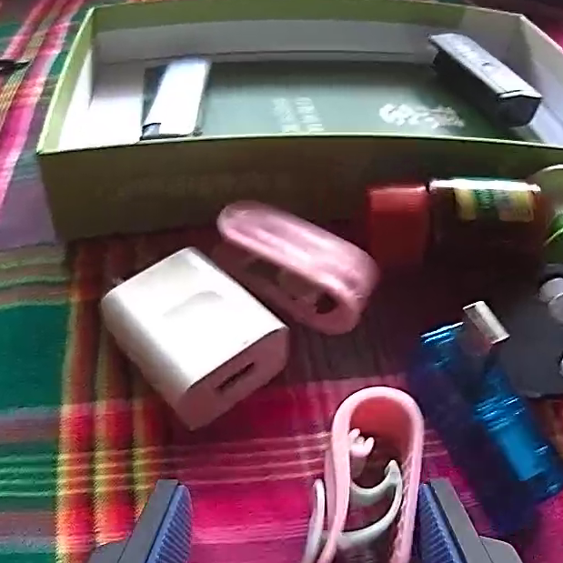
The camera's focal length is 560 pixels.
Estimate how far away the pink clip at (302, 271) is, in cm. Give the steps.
Actual size ≈ 4.5 cm
Edges: (218, 229), (366, 303)
Size in pixels = √((366 − 218)² + (303 − 229)²) = 165 px
Distance from the camera = focal length × actual size ÷ size in pixels = 560 × 4.5 ÷ 165 = 15.3 cm
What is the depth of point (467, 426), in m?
0.133
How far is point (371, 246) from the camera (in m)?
0.163
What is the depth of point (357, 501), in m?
0.120
